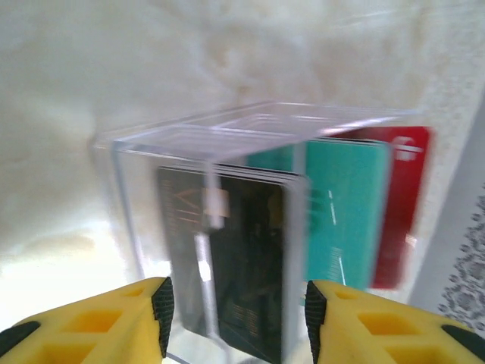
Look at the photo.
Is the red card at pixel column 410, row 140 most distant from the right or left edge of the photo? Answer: left
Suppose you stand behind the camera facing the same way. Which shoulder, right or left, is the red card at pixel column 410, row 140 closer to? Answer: right
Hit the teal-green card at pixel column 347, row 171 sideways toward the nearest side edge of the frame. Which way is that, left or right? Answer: right
